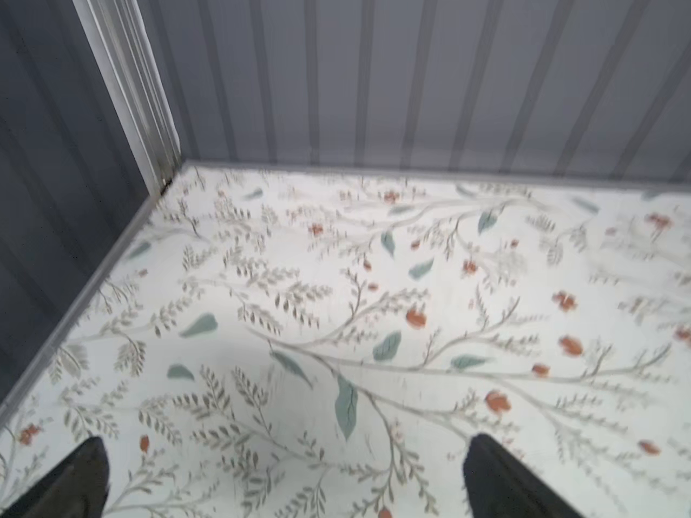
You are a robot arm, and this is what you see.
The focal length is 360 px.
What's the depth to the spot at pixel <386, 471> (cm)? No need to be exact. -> 23 centimeters
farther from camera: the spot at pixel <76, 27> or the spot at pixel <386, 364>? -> The spot at pixel <76, 27>
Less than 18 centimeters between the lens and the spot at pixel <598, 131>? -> No
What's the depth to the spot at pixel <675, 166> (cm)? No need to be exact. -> 45 centimeters
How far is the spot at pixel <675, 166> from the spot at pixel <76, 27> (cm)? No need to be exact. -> 63 centimeters
